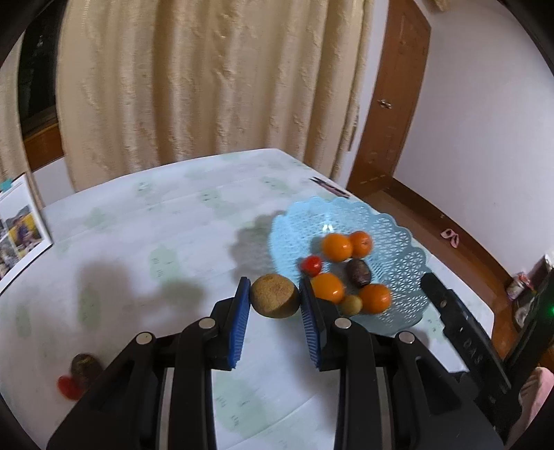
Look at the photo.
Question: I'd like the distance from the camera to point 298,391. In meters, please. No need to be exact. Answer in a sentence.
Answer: Seen from the camera, point 298,391 lies at a depth of 0.15 m.

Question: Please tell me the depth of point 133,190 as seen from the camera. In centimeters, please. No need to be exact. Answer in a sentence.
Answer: Looking through the camera, point 133,190 is about 35 cm away.

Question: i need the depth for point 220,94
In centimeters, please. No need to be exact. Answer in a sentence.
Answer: Point 220,94 has a depth from the camera of 53 cm.

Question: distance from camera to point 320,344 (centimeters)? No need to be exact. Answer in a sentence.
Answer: In camera coordinates, point 320,344 has a depth of 7 cm.

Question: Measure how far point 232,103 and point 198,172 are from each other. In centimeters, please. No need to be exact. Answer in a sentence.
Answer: A string stretched from point 232,103 to point 198,172 would measure 30 cm.

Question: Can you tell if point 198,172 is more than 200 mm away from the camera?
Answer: yes

